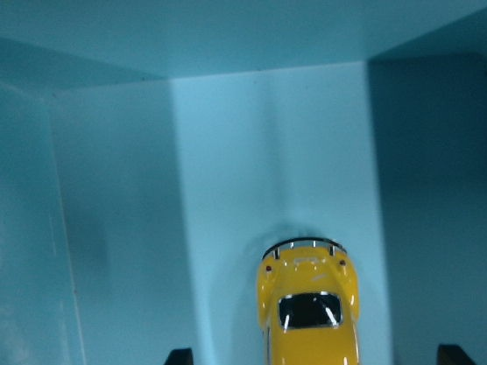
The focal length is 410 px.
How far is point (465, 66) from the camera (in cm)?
20.1
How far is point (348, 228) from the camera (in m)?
0.208
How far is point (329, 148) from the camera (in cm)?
20.4
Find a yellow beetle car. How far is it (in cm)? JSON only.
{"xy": [308, 304], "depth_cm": 17.1}
